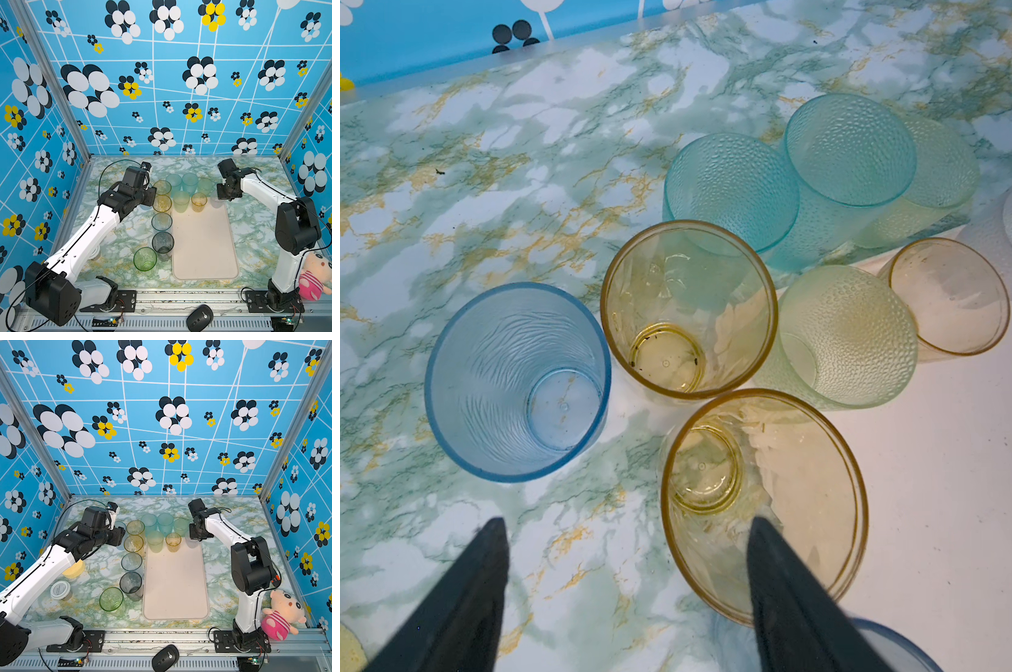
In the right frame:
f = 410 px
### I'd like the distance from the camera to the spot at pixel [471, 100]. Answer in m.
Roughly 0.370 meters from the viewpoint.

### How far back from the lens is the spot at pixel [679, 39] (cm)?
It's about 41.4 centimeters away.

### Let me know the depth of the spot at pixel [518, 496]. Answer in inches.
Approximately 11.6 inches.

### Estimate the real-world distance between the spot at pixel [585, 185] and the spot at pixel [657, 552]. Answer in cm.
roughly 28.6 centimeters

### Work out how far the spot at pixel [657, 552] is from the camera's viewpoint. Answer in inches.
Somewhere near 11.7 inches.

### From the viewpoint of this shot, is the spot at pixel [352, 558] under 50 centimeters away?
Yes

